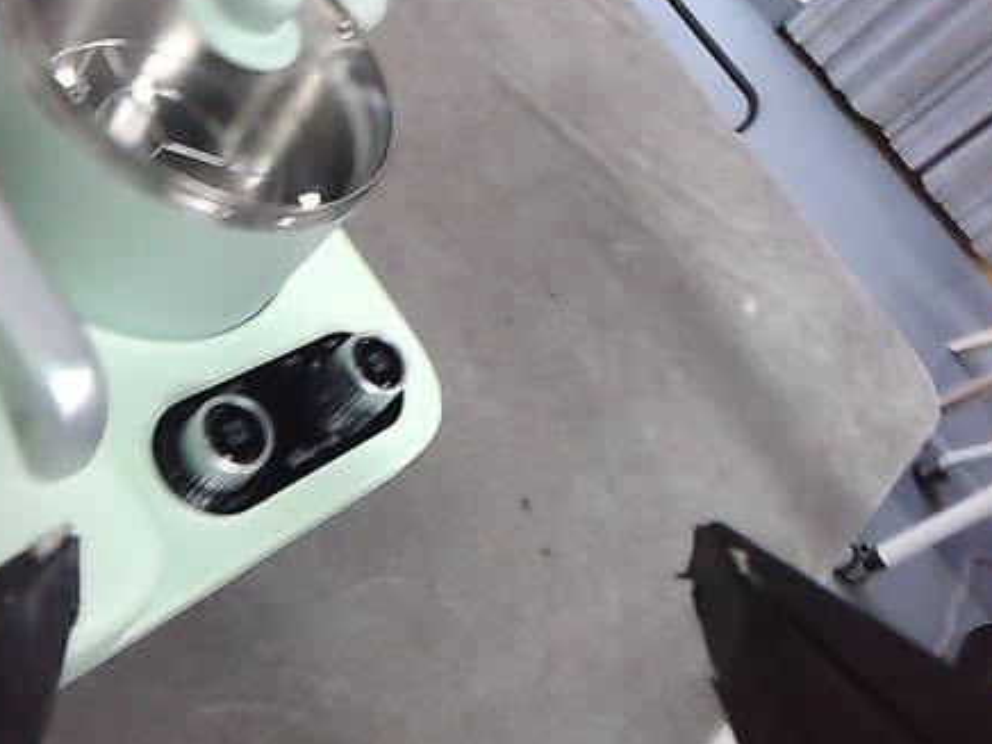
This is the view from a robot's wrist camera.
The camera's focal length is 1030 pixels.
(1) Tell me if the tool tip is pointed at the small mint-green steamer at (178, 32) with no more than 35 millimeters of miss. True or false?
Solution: false
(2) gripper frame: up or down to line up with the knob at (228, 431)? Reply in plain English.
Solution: In gripper coordinates, pointing straight at the knob at (228, 431) requires the gripper to move down.
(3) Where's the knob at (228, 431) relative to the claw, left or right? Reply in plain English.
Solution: The knob at (228, 431) is positioned to the gripper's left.
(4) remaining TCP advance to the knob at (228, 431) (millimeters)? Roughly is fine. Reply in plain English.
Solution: The axial distance from the jaws to the knob at (228, 431) is 246 millimeters.
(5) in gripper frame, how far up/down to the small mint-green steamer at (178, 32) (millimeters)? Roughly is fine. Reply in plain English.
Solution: For the arm to point straight at the small mint-green steamer at (178, 32), its up/down shift in gripper coordinates is 34 millimeters up.
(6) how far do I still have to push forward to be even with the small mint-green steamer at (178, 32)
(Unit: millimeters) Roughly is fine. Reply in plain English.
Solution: Depth-wise, along the approach, the small mint-green steamer at (178, 32) lies in front of the fingers by 293 millimeters.
